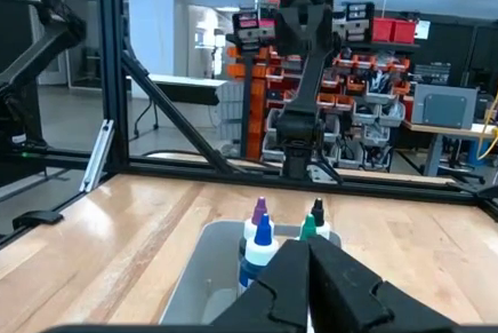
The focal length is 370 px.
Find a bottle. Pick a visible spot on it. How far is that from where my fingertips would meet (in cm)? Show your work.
Where the fingertips would meet: at (306, 248), depth ≈ 10.9 cm
Bottle: at (262, 246), depth ≈ 31.8 cm
Ahead = object depth - fingertip depth = 31.8 - 10.9 = 20.9 cm
Right of the fingertips ≈ -1.8 cm
Down from the fingertips ≈ 3.4 cm
Distance = √(ahead² + right² + down²) = √(20.9² + (-1.8)² + 3.4²) = 21.3 cm
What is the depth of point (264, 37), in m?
0.49
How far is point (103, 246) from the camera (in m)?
0.48
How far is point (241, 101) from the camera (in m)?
2.67
